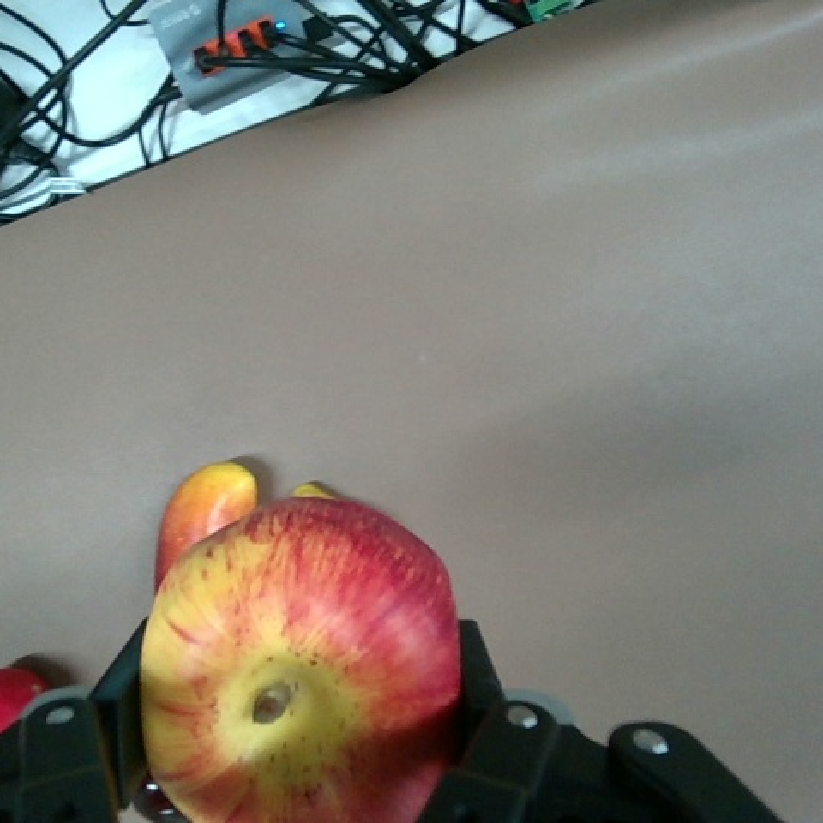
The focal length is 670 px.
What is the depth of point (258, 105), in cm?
47.0
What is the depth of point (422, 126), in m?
0.45
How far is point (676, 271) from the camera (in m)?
0.43
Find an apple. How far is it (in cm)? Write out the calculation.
Position in the image: (300, 664)
Opposite edges: (141, 660), (458, 660)
Span in the image = 458 - 141 = 317 px
True span ≈ 6.1 cm
Depth = focal length * true span / span in the image = 670 * 6.1 / 317 = 12.9 cm
